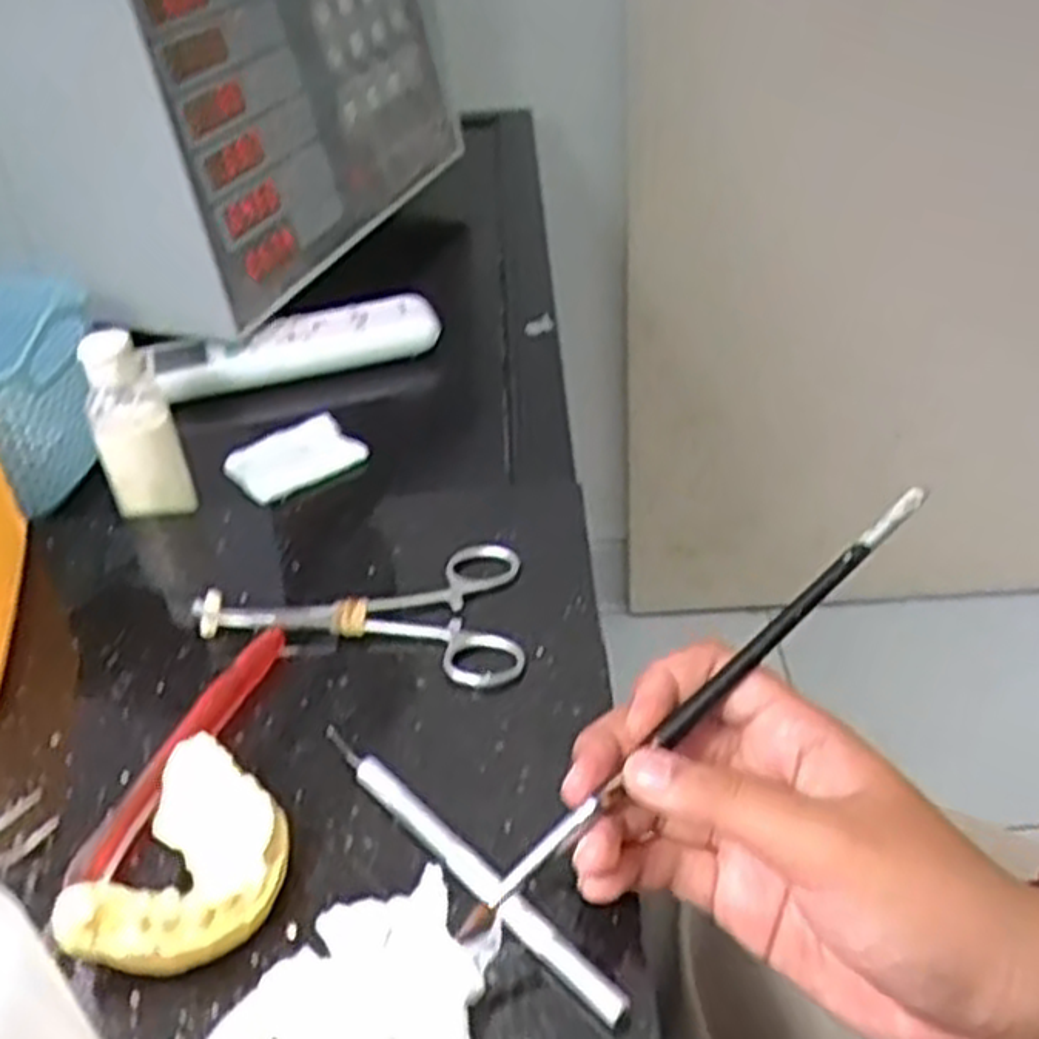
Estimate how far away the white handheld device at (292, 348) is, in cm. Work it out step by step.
Edge pixels: (152, 377), (439, 318)
Real size across the view ~ 16.5 cm
Apparent size = sqrt((439 - 152)**2 + (377 - 318)**2) = 293 px
Focal length ~ 1080 px
Distance = focal length * real size / apparent size = 1080 * 16.5 / 293 = 60.8 cm
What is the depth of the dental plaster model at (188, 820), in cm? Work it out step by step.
Edge pixels: (230, 752), (69, 956)
Real size across the view ~ 7.4 cm
Apparent size = sqrt((230 - 69)**2 + (956 - 752)**2) = 260 px
Distance = focal length * real size / apparent size = 1080 * 7.4 / 260 = 30.7 cm
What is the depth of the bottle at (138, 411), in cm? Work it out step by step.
Edge pixels: (101, 329), (159, 516)
Real size across the view ~ 8.6 cm
Apparent size = sqrt((159 - 101)**2 + (516 - 329)**2) = 196 px
Distance = focal length * real size / apparent size = 1080 * 8.6 / 196 = 47.4 cm
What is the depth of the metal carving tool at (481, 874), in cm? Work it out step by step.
Edge pixels: (327, 729), (622, 1018)
Real size across the view ~ 12.3 cm
Apparent size = sqrt((622 - 327)**2 + (1018 - 729)**2) = 413 px
Distance = focal length * real size / apparent size = 1080 * 12.3 / 413 = 32.2 cm
